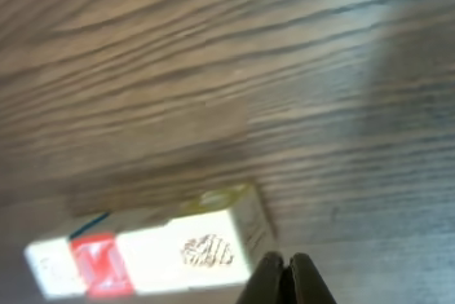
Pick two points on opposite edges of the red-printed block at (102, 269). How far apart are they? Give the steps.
Real size ≈ 3.0 cm
Opposite edges: (90, 236), (112, 296)
Apparent size = sqrt((112 - 90)^2 + (296 - 236)^2) = 64 px
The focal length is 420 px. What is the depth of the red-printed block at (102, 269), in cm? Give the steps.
Depth = focal length * real size / apparent size = 420 * 3.0 / 64 = 19.7 cm
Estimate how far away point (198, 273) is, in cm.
17.1
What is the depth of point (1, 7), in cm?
21.2
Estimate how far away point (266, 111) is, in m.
0.177
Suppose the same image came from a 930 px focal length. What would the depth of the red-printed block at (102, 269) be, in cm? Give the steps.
Depth = focal length * real size / apparent size = 930 * 3.0 / 64 = 43.6 cm
